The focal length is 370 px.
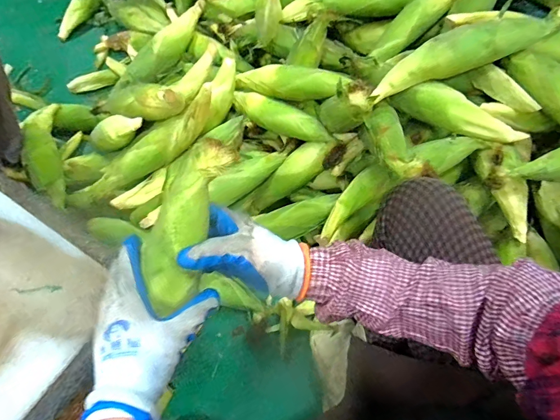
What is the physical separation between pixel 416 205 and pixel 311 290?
207mm

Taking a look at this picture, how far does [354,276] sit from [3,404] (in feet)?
1.590

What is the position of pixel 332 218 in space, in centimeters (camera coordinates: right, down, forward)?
(9.9, 1.5, 67.5)

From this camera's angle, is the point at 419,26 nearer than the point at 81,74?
Yes

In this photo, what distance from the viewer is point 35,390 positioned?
1.656 ft

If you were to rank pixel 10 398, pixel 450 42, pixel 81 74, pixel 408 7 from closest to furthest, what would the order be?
pixel 10 398
pixel 450 42
pixel 408 7
pixel 81 74

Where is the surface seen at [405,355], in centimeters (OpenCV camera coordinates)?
(18.6, 21.3, 54.0)

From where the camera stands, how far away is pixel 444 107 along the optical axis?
63.0cm

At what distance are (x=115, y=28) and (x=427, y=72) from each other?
108.3 cm

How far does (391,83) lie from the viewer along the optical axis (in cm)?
63.7

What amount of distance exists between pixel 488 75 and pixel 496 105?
57 millimetres

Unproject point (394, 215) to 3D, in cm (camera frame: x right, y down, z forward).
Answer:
(16.7, 0.7, 53.0)

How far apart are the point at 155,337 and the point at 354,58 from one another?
25.02 inches

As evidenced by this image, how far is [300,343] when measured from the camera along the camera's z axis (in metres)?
0.830

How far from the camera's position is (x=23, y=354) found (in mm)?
515

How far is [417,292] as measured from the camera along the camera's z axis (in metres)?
0.384

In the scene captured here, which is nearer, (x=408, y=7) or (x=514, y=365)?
(x=514, y=365)

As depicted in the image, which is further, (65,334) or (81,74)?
(81,74)

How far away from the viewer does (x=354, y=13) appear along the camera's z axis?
2.610ft

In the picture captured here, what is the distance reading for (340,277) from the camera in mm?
401

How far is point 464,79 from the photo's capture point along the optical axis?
0.686 metres

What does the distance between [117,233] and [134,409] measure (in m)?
0.521

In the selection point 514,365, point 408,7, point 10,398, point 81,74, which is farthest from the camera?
point 81,74
